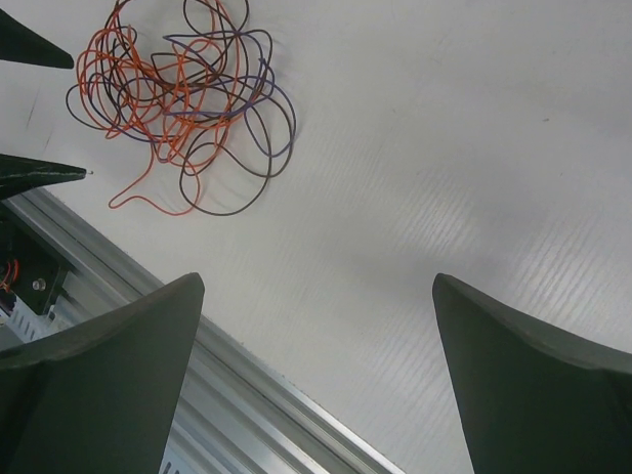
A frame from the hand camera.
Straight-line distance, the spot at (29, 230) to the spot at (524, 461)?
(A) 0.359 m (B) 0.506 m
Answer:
(B)
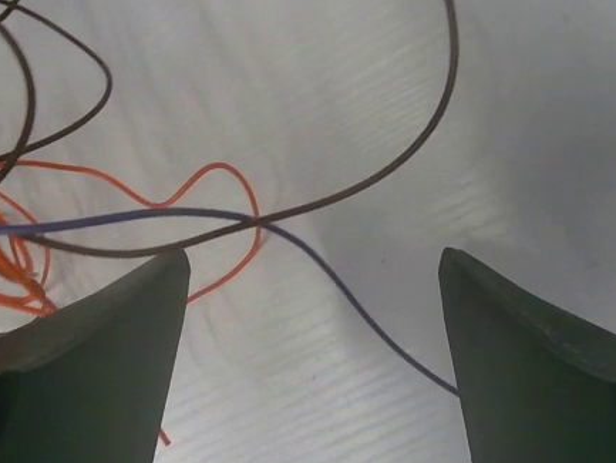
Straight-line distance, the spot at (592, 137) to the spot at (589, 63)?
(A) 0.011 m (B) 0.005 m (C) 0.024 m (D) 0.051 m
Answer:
(C)
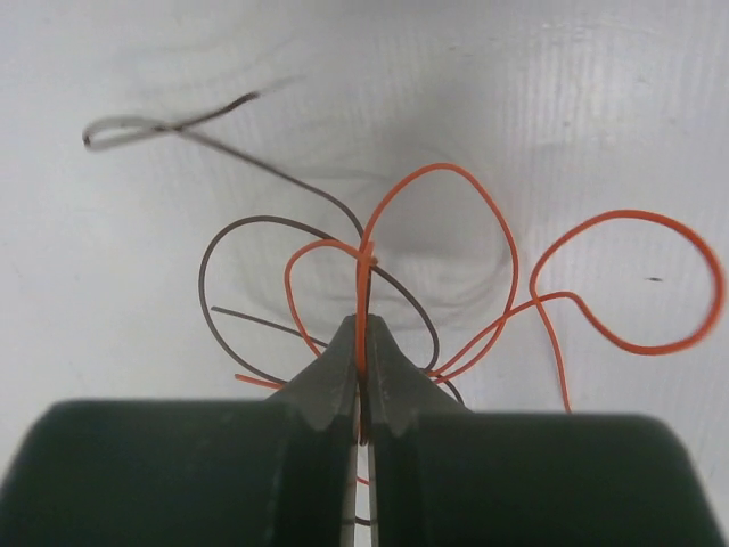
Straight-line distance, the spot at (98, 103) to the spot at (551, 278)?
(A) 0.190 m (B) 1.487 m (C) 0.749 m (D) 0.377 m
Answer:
(A)
